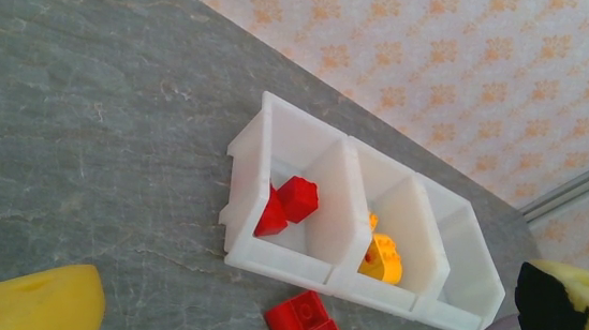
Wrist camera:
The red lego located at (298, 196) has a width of 45 mm.
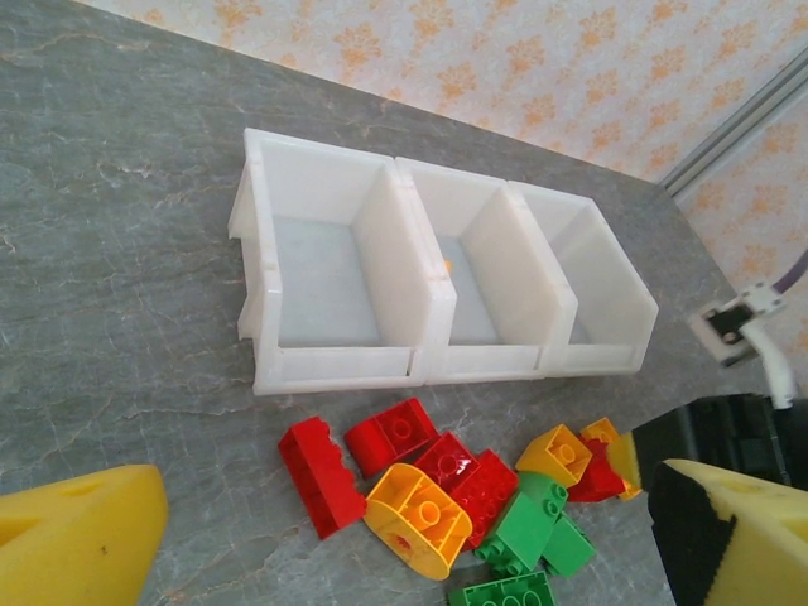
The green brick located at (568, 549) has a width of 32 mm.
